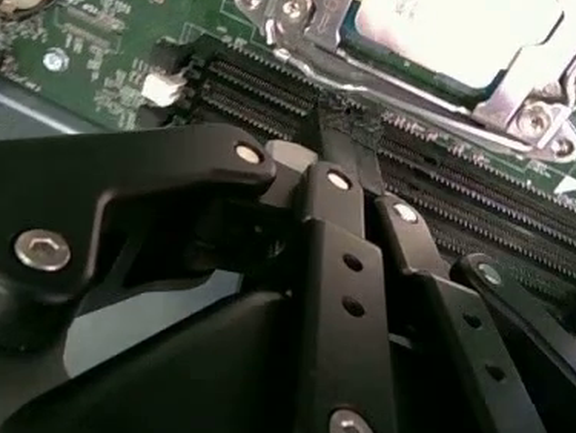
Is the gap between the camera and pixel 134,192 smaller than 200 millimeters? Yes or no?

Yes

In this image, is pixel 37,201 over 60 millimeters away from the camera? Yes or no?

Yes

distance from camera to pixel 109,416? In mm, please.

62 millimeters or so.

